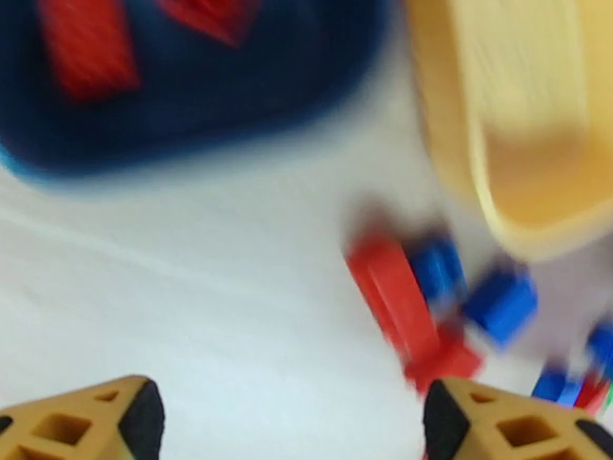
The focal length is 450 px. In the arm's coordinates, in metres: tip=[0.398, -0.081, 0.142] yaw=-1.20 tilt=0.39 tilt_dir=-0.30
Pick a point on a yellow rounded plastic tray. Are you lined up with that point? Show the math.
Yellow rounded plastic tray: pixel (525, 0)
Spot straight below the gripper: (226, 235)
Gap right in the picture ~ 0.182 m
Gap up in the picture ~ 0.137 m
Picture right, in the arm's axes = (cos(yaw), sin(yaw)) = (cos(-1.20), sin(-1.20)) = (0.362, -0.932)
Picture up, in the arm's axes = (-sin(yaw), cos(yaw)) = (0.932, 0.362)
Move = gap right * picture right + gap up * picture up = 0.182 * (0.362, -0.932) + 0.137 * (0.932, 0.362) = (0.194, -0.120) m
New position = tip + move = (0.398, -0.081) + (0.194, -0.120) = (0.592, -0.201) m
Length of the move = sqrt(0.194**2 + (-0.120)**2) = 0.228 m
Lined up (within 0.02 m)? 0.228 >= 0.02, so no
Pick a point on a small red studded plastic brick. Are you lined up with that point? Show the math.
Small red studded plastic brick: pixel (82, 11)
Spot straight below the gripper: (226, 235)
Gap right in the picture ~ -0.065 m
Gap up in the picture ~ 0.108 m
Picture right, in the arm's axes = (cos(yaw), sin(yaw)) = (cos(-1.20), sin(-1.20)) = (0.362, -0.932)
Picture up, in the arm's axes = (-sin(yaw), cos(yaw)) = (0.932, 0.362)
Move = gap right * picture right + gap up * picture up = -0.065 * (0.362, -0.932) + 0.108 * (0.932, 0.362) = (0.077, 0.100) m
New position = tip + move = (0.398, -0.081) + (0.077, 0.100) = (0.475, 0.019) m
Length of the move = sqrt(0.077**2 + 0.100**2) = 0.126 m
Lined up (within 0.02 m)? 0.126 >= 0.02, so no
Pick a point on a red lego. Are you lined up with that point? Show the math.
Red lego: pixel (378, 264)
Spot straight below the gripper: (226, 235)
Gap right in the picture ~ 0.068 m
Gap up in the picture ~ -0.010 m
Picture right, in the arm's axes = (cos(yaw), sin(yaw)) = (cos(-1.20), sin(-1.20)) = (0.362, -0.932)
Picture up, in the arm's axes = (-sin(yaw), cos(yaw)) = (0.932, 0.362)
Move = gap right * picture right + gap up * picture up = 0.068 * (0.362, -0.932) + (-0.010) * (0.932, 0.362) = (0.015, -0.067) m
New position = tip + move = (0.398, -0.081) + (0.015, -0.067) = (0.413, -0.148) m
Length of the move = sqrt(0.015**2 + (-0.067)**2) = 0.069 m
Lined up (within 0.02 m)? 0.069 >= 0.02, so no
